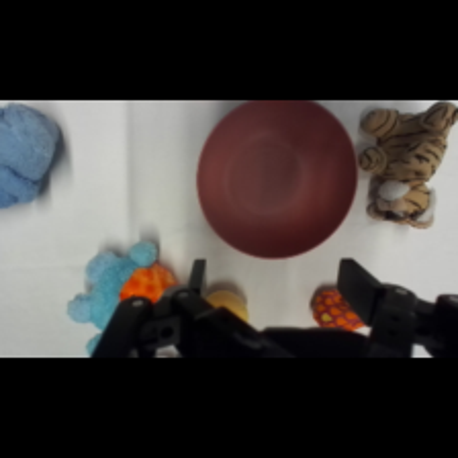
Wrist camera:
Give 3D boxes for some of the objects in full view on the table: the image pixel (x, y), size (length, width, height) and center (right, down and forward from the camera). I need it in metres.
red bowl: [279, 178], [0.172, 0.171, 0.054], [0.054, -0.059, 0.301] m

